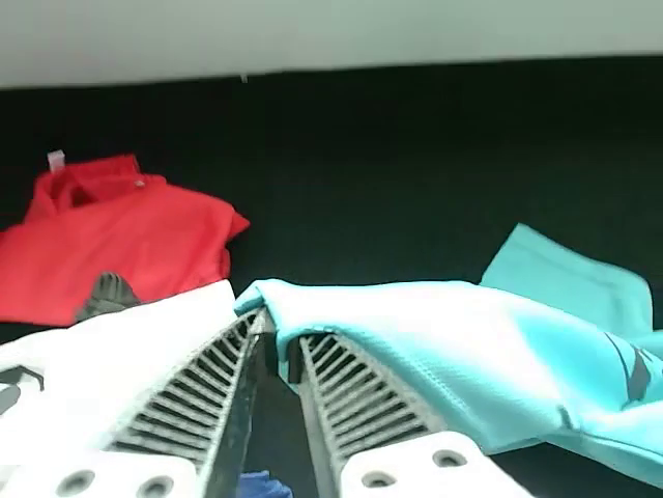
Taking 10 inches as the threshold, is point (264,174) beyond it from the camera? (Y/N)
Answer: Y
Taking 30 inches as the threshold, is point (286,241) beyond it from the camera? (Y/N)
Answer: N
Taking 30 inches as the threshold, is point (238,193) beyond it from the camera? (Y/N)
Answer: N
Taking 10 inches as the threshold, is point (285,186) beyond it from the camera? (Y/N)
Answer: Y
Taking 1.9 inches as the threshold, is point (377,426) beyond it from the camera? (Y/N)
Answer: Y
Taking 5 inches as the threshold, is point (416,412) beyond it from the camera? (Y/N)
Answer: N
